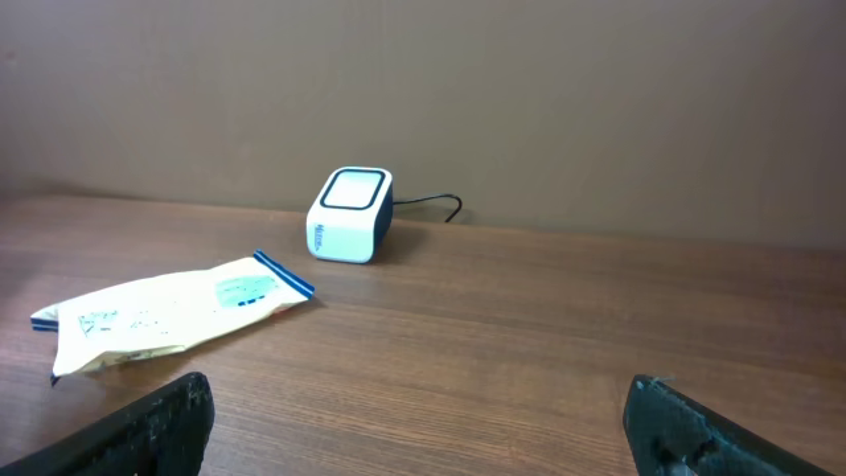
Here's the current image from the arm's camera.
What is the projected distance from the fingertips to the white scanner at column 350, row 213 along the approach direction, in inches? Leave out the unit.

16.2

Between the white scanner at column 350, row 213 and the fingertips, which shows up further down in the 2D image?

the fingertips

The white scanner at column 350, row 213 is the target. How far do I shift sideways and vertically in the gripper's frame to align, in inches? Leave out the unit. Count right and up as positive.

[-3.4, -4.7]

